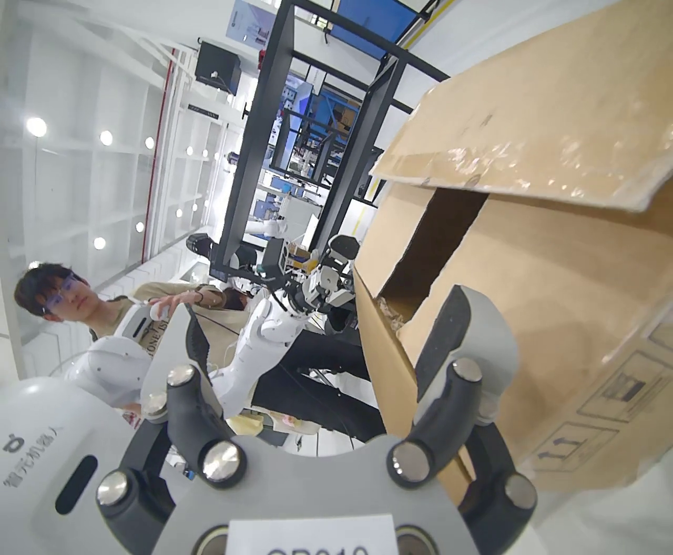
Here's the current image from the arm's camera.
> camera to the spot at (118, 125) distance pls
roughly 395 cm
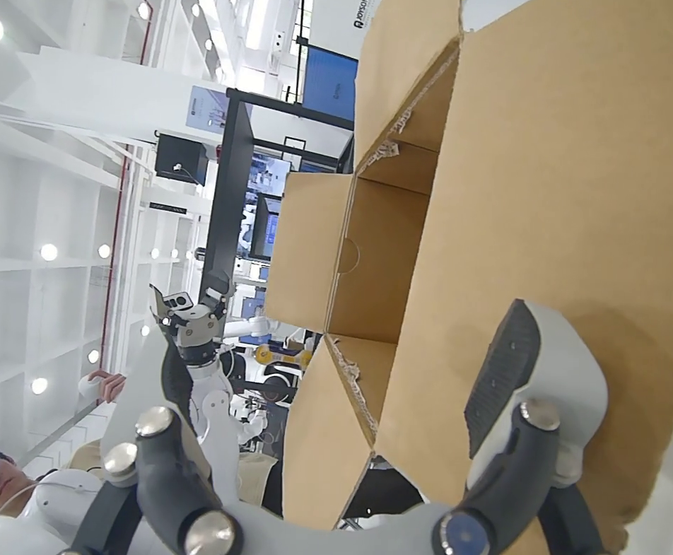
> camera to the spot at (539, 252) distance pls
roughly 12 cm
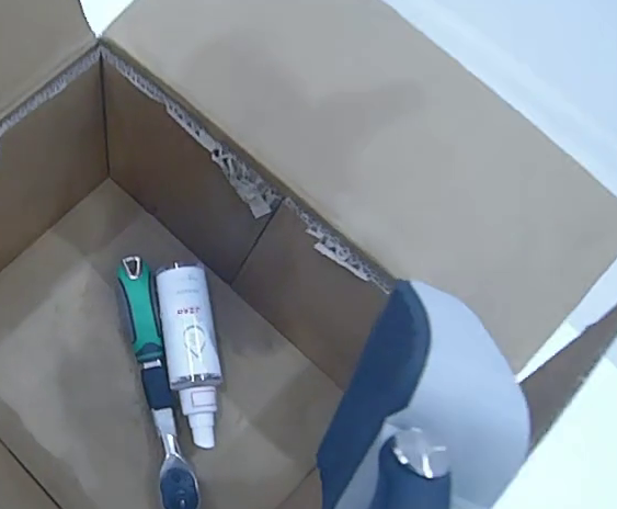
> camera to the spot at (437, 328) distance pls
roughly 9 cm
